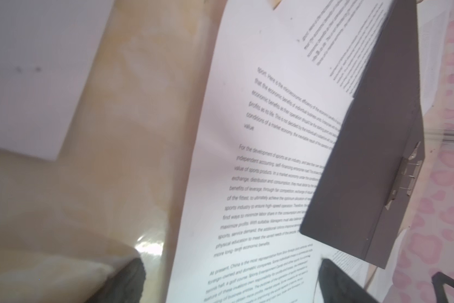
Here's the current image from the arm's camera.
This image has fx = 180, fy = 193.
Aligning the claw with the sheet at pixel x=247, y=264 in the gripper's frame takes 0.6 in to the right and 1.8 in down.
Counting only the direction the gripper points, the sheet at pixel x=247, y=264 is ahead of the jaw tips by 1.5 in.
